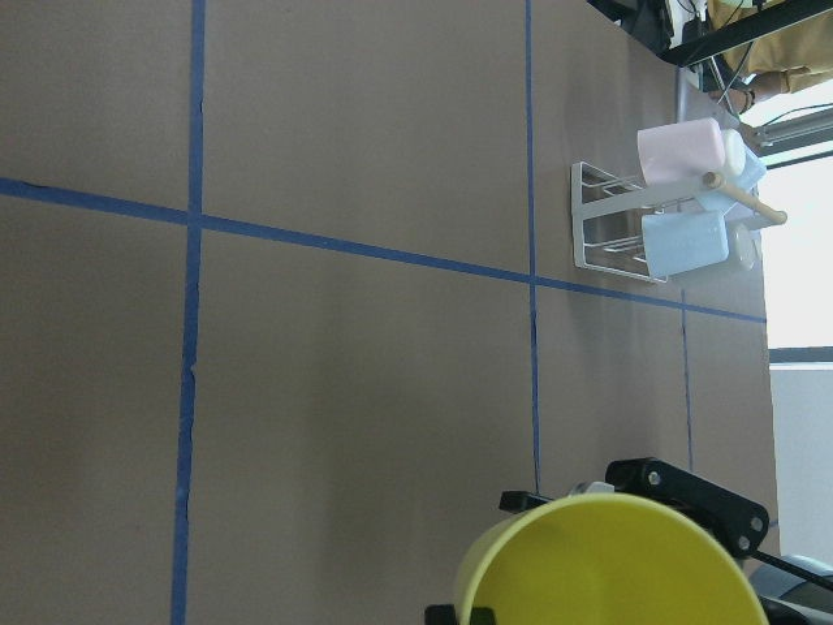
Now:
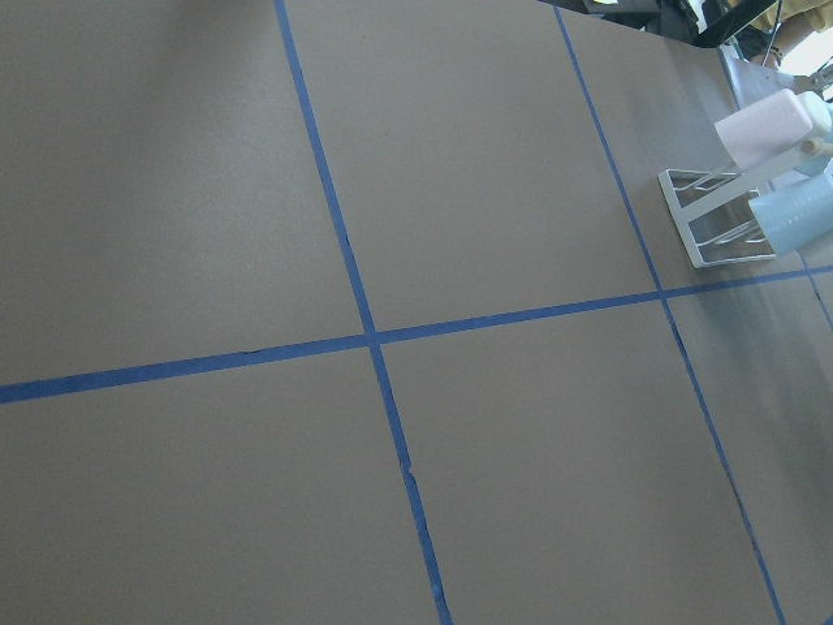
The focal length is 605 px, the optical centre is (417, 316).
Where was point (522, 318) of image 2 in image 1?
[376, 254]
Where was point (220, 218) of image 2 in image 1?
[48, 27]
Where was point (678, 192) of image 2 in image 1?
[585, 187]
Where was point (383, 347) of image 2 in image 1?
[204, 231]
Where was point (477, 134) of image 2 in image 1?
[393, 52]
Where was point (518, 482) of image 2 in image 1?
[313, 413]
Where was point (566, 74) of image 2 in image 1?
[514, 30]
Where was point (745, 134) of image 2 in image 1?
[661, 150]
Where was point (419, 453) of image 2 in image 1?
[209, 353]
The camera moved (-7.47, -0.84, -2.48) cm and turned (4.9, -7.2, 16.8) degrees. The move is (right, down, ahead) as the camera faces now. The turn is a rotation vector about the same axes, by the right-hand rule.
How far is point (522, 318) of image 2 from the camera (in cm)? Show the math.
In image 1: (376, 254)
Lens distortion: small
Corrected for the turn = (376, 254) rotated by (-4.9, 7.2, -16.8) degrees = (443, 309)
Disparity in x = 443 - 522 = -79 px
Pixels from centre = 443 - 417 = 26 px
Depth = (focal length * move right - pixels from centre * move ahead) / disparity = (605 * (-7.47) - 26 * (-2.48)) / (-79) = (-4519.35 - (-64.48)) / (-79) = -4454.87 / (-79) = 56.4 cm
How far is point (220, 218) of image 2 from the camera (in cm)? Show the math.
In image 1: (48, 27)
Lens distortion: small
Corrected for the turn = (48, 27) rotated by (-4.9, 7.2, -16.8) degrees = (100, 200)
Disparity in x = 100 - 220 = -120 px
Pixels from centre = 100 - 417 = -317 px
Depth = (focal length * move right - pixels from centre * move ahead) / disparity = (605 * (-7.47) - (-317) * (-2.48)) / (-120) = (-4519.35 - 786.16) / (-120) = -5305.51 / (-120) = 44.2 cm
